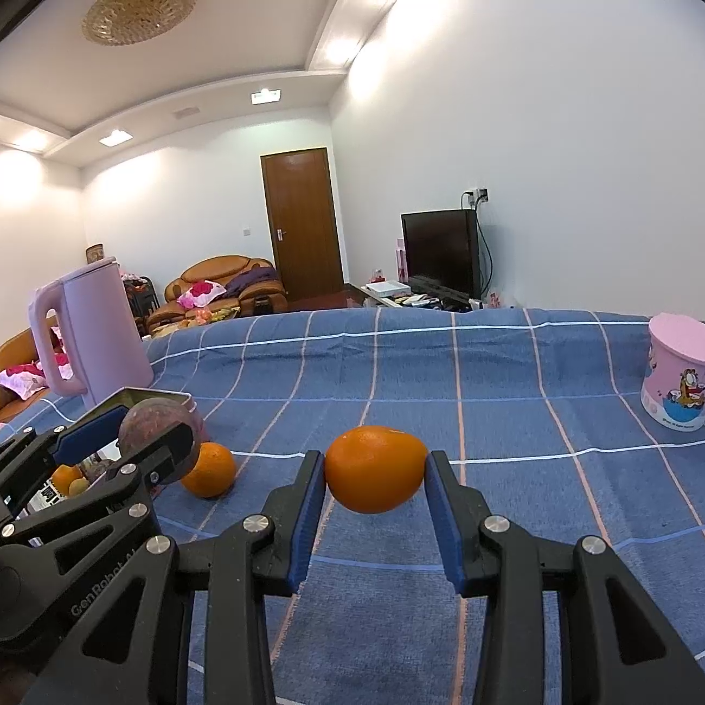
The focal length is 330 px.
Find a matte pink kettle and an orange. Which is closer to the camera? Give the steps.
Matte pink kettle: pixel (108, 358), depth ≈ 37.0 cm
Orange: pixel (373, 468), depth ≈ 10.9 cm
Depths: 10.9 < 37.0
Answer: orange
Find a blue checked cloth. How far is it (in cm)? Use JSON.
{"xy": [530, 400], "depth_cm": 29.7}
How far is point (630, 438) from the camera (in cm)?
21.7
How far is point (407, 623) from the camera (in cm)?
13.0
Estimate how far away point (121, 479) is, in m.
0.094
